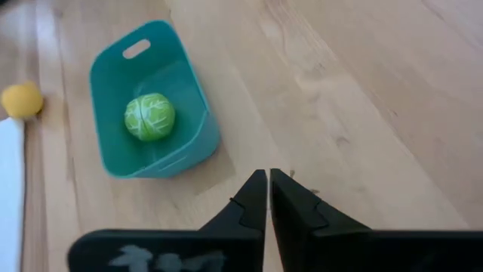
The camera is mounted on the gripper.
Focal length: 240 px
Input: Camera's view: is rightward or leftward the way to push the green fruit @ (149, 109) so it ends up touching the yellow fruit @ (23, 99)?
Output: Leftward.
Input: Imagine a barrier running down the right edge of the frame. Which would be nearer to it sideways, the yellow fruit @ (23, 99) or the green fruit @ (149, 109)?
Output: The green fruit.
